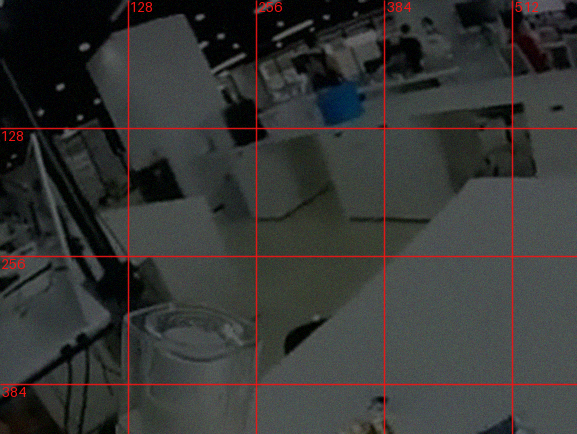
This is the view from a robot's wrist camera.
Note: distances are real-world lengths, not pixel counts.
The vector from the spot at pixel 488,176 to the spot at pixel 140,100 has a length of 3.6 meters.
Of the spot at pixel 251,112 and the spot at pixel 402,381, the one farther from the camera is the spot at pixel 251,112.
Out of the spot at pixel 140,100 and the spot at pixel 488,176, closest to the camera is the spot at pixel 488,176.
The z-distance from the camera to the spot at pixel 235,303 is 2.2 meters.
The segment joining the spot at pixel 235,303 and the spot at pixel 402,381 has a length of 1.8 meters.
